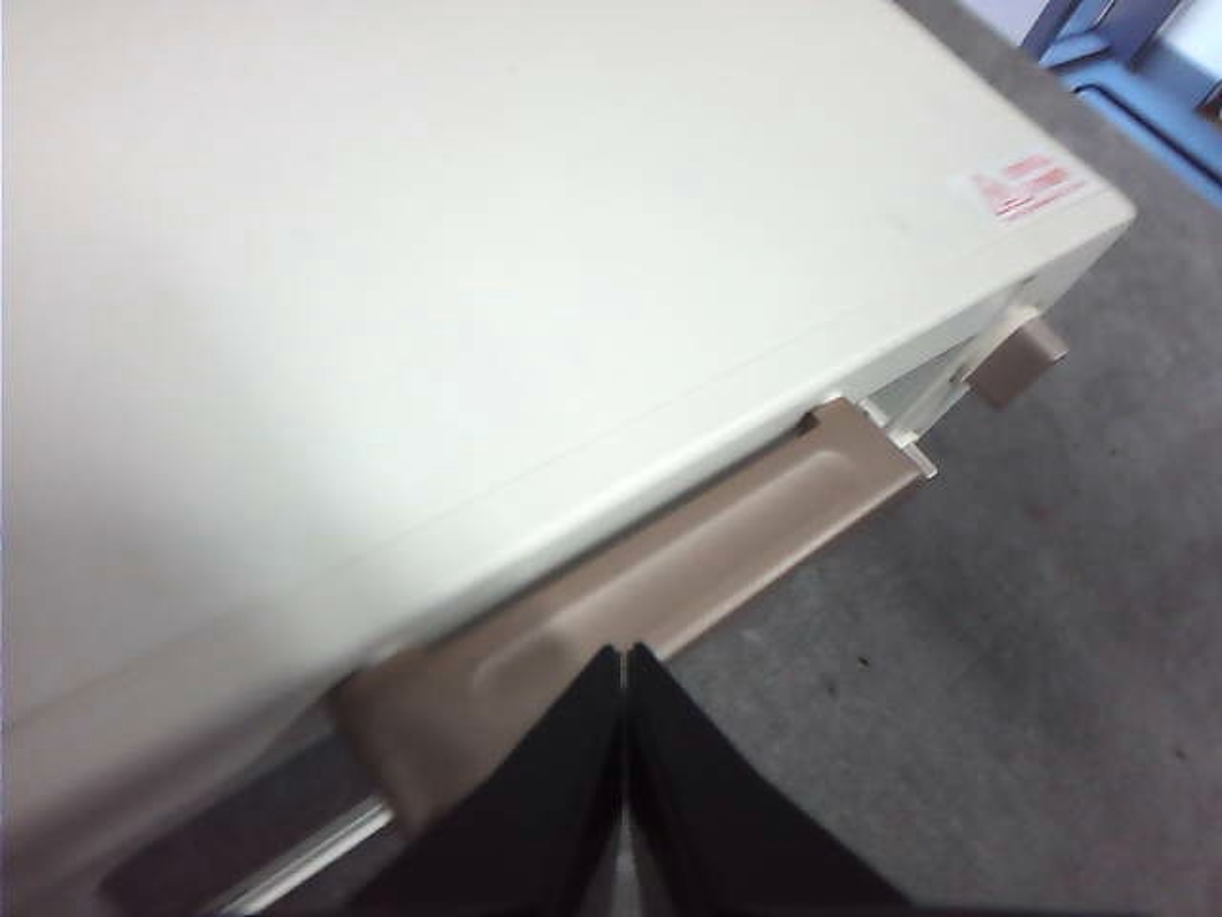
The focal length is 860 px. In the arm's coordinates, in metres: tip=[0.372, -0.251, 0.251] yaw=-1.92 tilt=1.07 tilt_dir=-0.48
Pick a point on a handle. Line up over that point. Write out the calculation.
Handle: at (669, 572)
Where the gripper would land: (607, 716)
Error right in the image ≈ 0.014 m
Error up in the image ≈ 0.035 m
Image right, in the arm's axes = (cos(yaw), sin(yaw)) = (cos(-1.92), sin(-1.92)) = (-0.342, -0.940)
Image up, in the arm's axes = (-sin(yaw), cos(yaw)) = (0.940, -0.342)
Move = error right × image right + error up × image up = 0.014 × (-0.342, -0.940) + 0.035 × (0.940, -0.342) = (0.028, -0.025) m
Target = tip + move = (0.372, -0.251) + (0.028, -0.025) = (0.400, -0.276) m
Distance to move = √(0.028² + (-0.025)²) = 0.038 m
Already lined up (within 0.02 m)? 0.038 ≥ 0.02, so no
